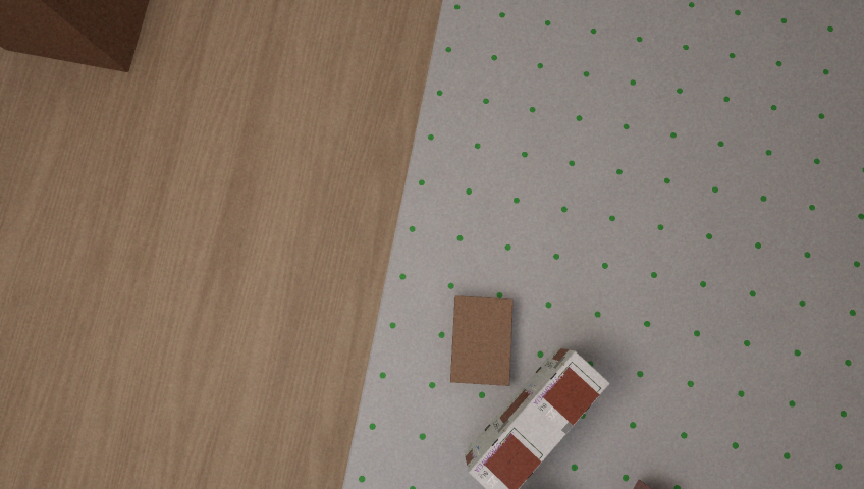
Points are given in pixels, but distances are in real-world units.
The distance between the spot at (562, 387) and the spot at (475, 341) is 107 mm.
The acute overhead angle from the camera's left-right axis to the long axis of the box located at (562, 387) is 47 degrees.
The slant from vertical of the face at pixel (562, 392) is 90 degrees.
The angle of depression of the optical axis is 82 degrees.
